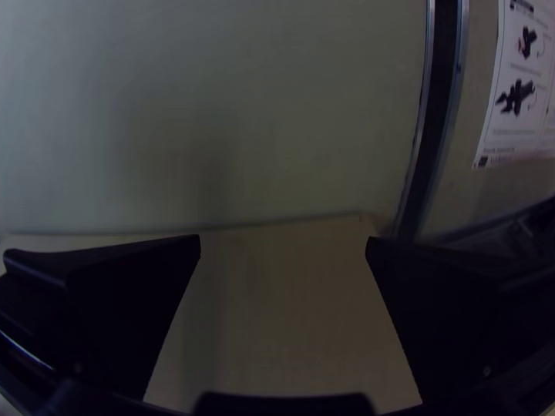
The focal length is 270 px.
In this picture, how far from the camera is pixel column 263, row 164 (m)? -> 0.533 metres
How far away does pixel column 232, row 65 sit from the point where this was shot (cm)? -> 40.5 centimetres
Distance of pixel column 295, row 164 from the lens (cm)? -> 53.9 centimetres
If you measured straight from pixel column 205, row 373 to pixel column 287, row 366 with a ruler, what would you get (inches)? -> 5.0 inches
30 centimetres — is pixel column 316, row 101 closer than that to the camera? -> no
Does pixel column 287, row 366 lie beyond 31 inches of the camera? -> no
